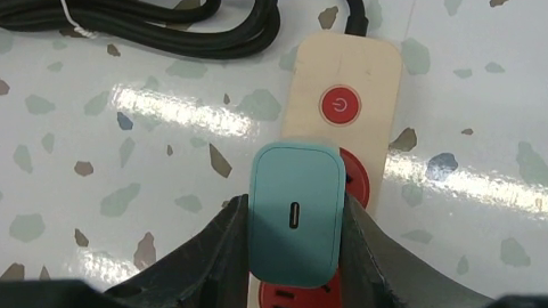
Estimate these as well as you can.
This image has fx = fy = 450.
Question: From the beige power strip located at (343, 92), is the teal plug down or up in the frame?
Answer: down

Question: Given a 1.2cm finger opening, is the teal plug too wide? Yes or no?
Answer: yes

